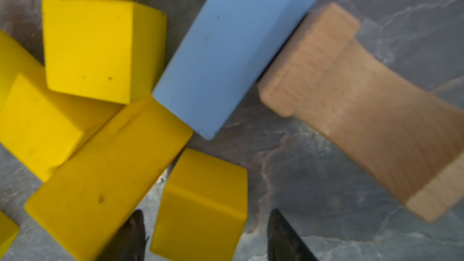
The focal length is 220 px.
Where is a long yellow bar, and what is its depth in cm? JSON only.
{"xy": [105, 180], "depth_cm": 8.3}
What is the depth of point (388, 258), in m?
0.099
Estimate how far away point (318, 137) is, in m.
0.092
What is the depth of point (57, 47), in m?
0.071
